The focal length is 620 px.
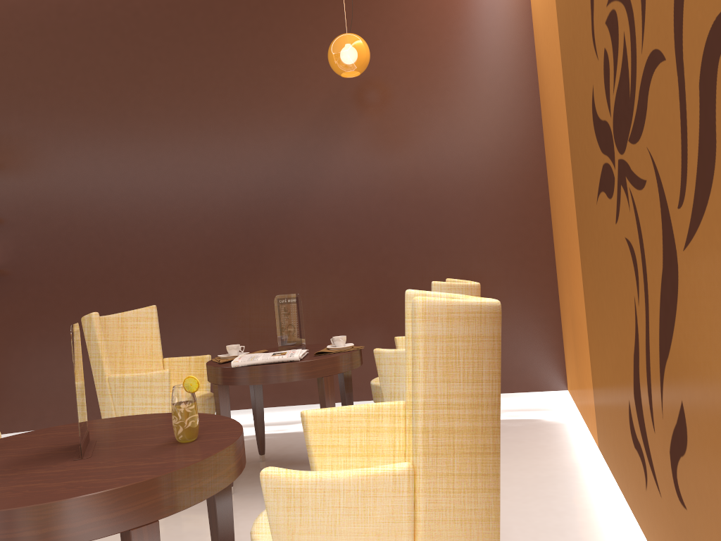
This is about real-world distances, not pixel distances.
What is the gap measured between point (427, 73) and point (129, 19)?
247 cm

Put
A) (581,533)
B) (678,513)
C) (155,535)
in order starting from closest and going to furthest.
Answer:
(155,535) → (678,513) → (581,533)

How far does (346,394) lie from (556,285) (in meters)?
1.89

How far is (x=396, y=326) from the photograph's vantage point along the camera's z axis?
4890 millimetres

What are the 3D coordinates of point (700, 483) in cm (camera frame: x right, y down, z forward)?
(76, 48, 140)

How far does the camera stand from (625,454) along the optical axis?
2363 millimetres

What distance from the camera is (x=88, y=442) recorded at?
1712mm

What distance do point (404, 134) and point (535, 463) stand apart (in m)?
2.66

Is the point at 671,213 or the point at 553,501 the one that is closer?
the point at 671,213

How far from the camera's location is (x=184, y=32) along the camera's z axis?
5096 millimetres

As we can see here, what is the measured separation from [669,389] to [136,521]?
131cm

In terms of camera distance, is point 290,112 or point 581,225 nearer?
point 581,225

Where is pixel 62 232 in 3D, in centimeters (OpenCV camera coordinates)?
(-240, -30, 503)

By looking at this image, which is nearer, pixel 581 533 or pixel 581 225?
pixel 581 533

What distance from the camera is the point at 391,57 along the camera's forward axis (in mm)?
4894

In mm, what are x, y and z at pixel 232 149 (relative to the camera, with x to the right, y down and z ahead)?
(-1037, -980, 5065)

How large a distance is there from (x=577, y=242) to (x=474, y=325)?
210cm

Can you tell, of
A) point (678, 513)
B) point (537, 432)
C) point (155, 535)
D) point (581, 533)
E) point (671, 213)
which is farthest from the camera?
point (537, 432)

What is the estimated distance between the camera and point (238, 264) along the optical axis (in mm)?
5052

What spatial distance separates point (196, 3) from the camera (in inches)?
200

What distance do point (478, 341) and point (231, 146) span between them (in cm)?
411

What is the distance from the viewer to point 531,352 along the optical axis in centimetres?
469

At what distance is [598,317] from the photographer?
274cm
